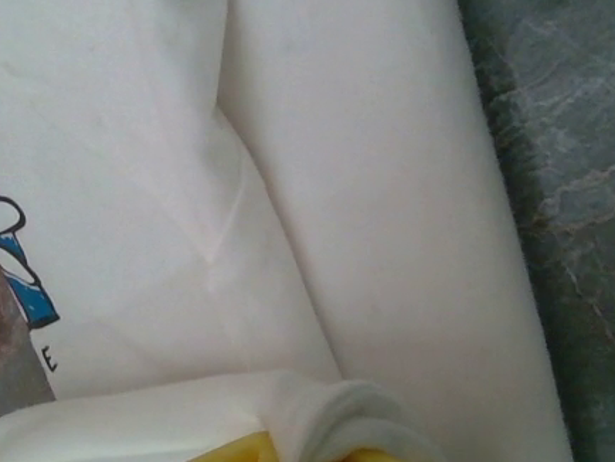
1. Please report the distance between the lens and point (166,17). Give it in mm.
The camera is 111mm from point (166,17).
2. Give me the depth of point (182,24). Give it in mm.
Roughly 111mm from the viewpoint.
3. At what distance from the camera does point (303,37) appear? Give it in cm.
I'd say 10.5cm.
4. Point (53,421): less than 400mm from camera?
Yes.
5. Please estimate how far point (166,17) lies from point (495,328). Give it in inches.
approx 3.4in
